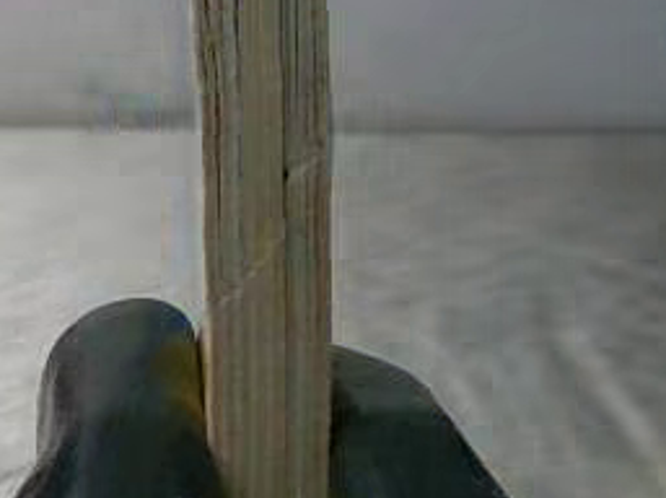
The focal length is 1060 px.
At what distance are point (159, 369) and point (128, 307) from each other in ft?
0.04

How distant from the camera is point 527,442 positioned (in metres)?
0.85

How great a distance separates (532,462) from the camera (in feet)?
2.72

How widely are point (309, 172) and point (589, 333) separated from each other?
0.97 meters

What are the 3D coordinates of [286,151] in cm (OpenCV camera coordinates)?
(-0.3, -0.7, 7.3)

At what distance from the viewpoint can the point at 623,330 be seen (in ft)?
3.35

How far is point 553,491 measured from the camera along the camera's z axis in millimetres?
803

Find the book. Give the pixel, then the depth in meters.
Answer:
(260, 68), 0.073 meters

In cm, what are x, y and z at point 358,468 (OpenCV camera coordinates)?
(0.2, 1.5, 7.1)

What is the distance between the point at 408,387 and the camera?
8.1cm

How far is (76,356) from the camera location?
0.271 feet

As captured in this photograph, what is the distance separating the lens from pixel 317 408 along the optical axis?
0.237 ft

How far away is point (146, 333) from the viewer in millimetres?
81
